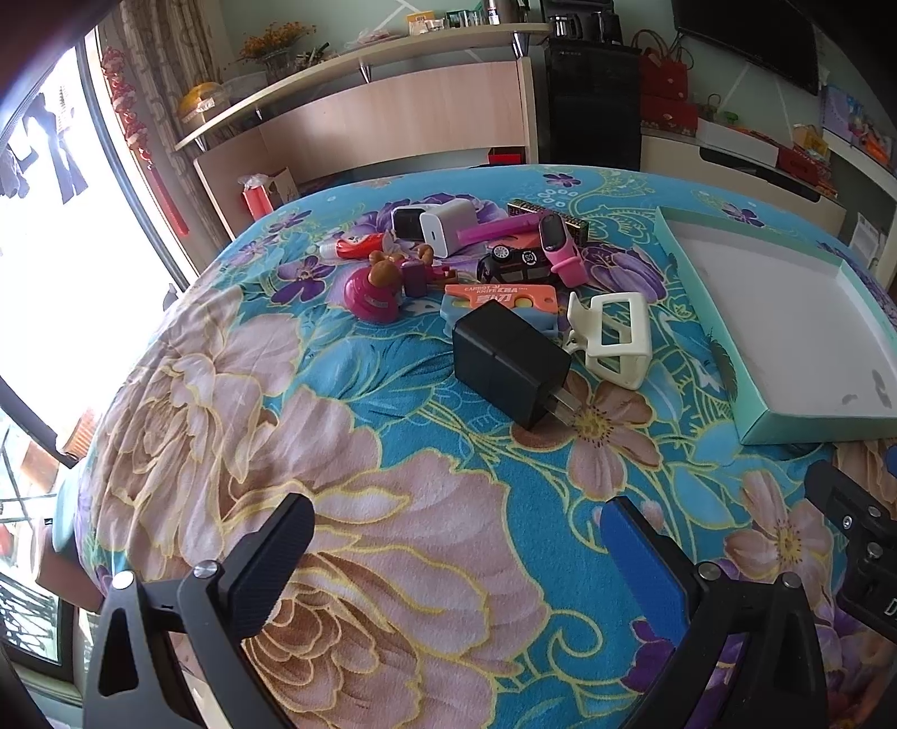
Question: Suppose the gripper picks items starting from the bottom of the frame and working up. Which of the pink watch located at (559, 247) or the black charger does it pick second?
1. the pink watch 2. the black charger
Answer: 1

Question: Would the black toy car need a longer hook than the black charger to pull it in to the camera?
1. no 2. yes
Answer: 2

